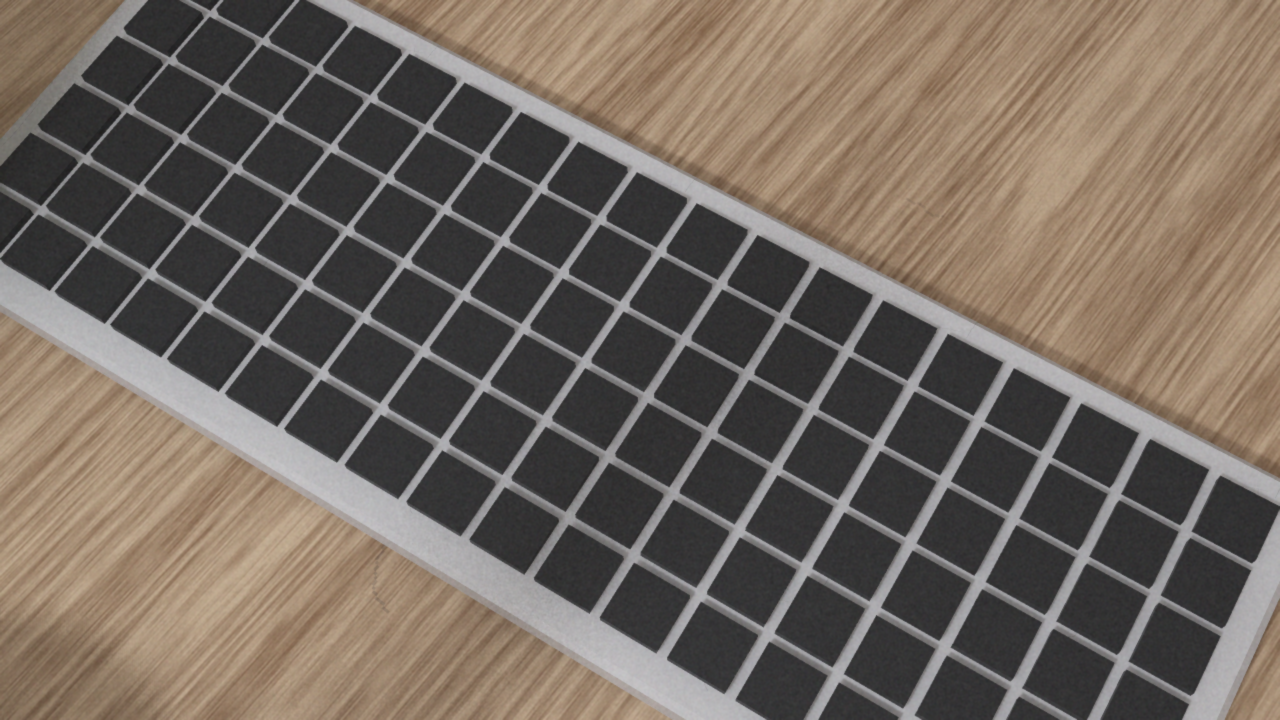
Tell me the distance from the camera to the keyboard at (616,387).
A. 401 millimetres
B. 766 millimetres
A
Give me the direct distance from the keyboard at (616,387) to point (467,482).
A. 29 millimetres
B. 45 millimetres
B
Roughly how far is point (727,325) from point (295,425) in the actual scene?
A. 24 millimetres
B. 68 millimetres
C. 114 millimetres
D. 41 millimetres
C
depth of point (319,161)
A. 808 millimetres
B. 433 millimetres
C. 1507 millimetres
B
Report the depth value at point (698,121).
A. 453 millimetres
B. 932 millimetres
A
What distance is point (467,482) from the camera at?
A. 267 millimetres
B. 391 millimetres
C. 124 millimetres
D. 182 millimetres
B
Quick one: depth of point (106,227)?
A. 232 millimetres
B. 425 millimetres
B
